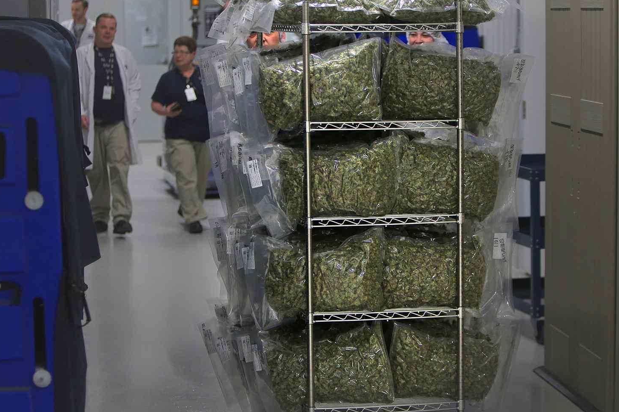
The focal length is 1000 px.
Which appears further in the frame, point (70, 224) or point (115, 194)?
point (115, 194)

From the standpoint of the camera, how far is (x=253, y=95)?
3728mm

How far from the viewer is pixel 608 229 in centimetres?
410

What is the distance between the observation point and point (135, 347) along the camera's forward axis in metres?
5.44

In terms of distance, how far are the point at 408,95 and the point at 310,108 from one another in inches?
15.0

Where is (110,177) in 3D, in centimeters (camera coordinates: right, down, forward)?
(-175, -25, 888)

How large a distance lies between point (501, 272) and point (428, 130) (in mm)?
642

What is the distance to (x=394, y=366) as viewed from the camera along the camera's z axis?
12.6ft

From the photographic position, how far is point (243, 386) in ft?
13.5

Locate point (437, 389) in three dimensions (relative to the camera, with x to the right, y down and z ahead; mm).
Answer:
(493, 711, 3835)

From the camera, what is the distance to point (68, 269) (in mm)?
2673

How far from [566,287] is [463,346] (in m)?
0.91

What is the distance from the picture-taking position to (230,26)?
12.5ft

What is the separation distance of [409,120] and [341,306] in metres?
0.75

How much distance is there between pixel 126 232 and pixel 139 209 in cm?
150

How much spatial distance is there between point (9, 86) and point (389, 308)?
1.75 metres

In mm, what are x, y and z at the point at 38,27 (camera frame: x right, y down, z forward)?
(-858, -567, 3202)

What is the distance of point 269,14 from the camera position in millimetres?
3602

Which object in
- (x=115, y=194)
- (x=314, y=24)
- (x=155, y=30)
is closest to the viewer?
(x=314, y=24)

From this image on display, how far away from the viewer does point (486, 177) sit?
3.89 meters

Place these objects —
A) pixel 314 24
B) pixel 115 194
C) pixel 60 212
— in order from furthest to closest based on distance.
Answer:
pixel 115 194
pixel 314 24
pixel 60 212

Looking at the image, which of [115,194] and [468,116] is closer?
[468,116]

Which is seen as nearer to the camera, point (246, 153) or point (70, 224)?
point (70, 224)
